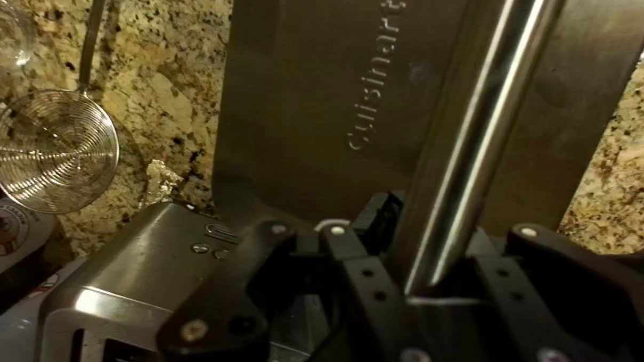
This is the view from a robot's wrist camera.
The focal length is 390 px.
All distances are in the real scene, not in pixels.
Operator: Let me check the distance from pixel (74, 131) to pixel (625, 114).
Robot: 62.8 cm
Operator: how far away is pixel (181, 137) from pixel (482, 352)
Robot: 44.1 cm
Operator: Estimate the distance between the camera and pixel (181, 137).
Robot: 46.4 cm
